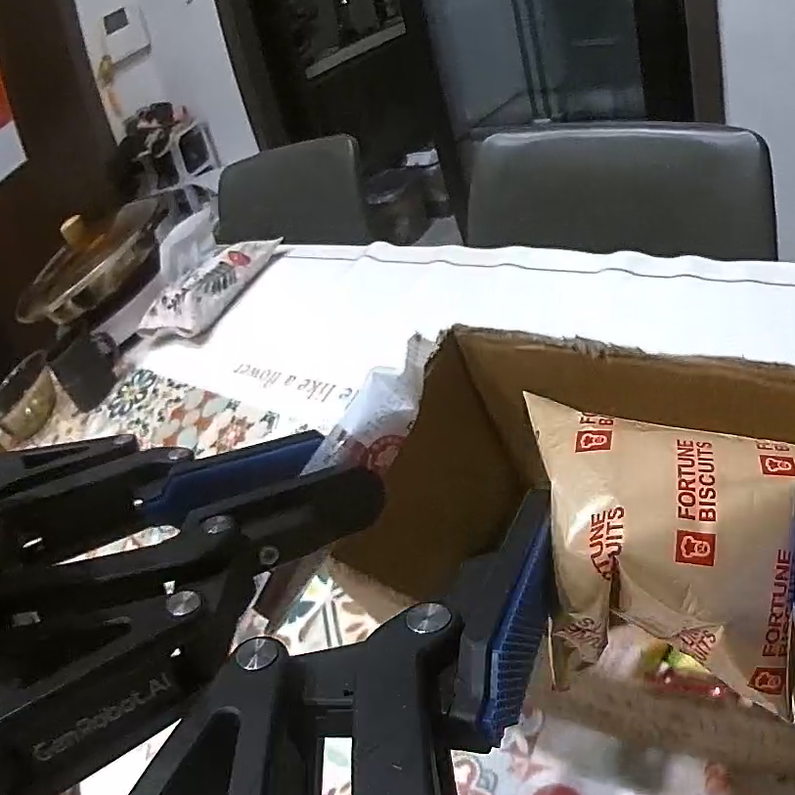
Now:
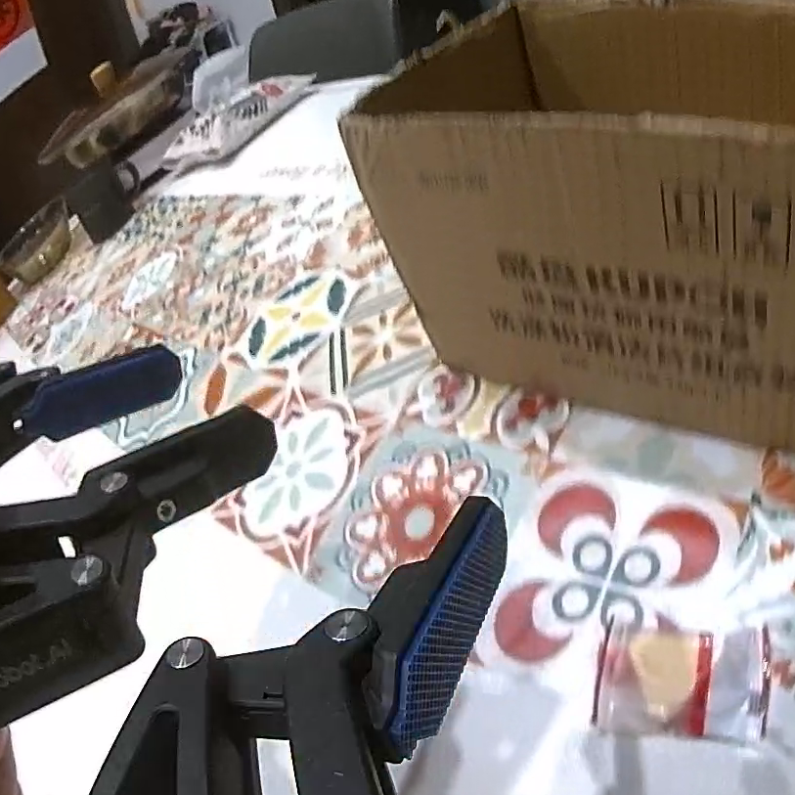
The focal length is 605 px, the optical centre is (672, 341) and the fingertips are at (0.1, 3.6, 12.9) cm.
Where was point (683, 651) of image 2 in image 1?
out of view
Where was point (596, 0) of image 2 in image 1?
[531, 335]
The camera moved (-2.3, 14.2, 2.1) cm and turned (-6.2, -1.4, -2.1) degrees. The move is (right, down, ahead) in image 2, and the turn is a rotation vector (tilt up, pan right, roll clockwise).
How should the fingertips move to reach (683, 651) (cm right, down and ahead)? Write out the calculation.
Match in image 1: out of view, so can't triangulate
Depth by eye ~ 19.1 cm
Right of the camera ~ 0.4 cm
Down from the camera ~ 10.8 cm
From the fingertips = (right, down, depth) - fingertips = (0.4, 10.8, 19.1) - (0.1, 3.6, 12.9) = (0.3, 7.2, 6.2) cm
If I closed now, would that point be between the fingertips? no
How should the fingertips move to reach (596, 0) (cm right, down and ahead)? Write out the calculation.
Match in image 1: (531, 335)
Lens distortion: too large to triangulate
Depth by eye ~ 27.3 cm
Right of the camera ~ -3.9 cm
Down from the camera ~ -17.5 cm
From the fingertips = (right, down, depth) - fingertips = (-3.9, -17.5, 27.3) - (0.1, 3.6, 12.9) = (-4.0, -21.1, 14.4) cm
If I closed now, would that point be between the fingertips? no
